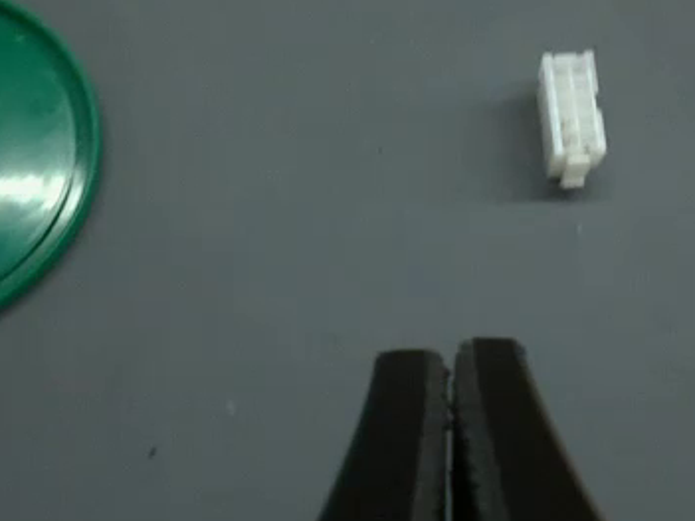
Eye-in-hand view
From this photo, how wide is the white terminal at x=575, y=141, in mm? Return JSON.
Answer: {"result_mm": 14}
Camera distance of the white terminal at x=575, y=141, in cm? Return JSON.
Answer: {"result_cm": 27.4}
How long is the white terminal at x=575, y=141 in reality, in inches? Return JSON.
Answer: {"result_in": 1.3}
